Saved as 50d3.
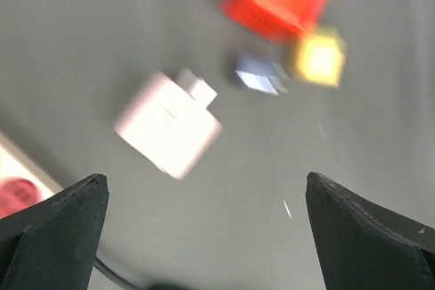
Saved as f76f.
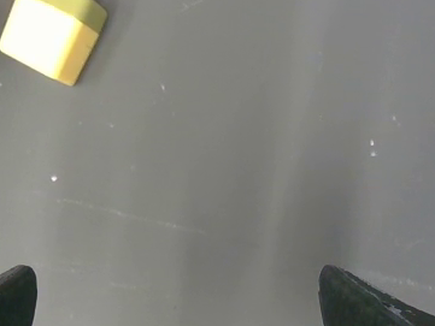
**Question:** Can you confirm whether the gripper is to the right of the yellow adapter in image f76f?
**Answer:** yes

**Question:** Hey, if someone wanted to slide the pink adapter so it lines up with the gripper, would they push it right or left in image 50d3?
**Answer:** right

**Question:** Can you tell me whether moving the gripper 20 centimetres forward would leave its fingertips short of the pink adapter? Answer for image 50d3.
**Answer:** no

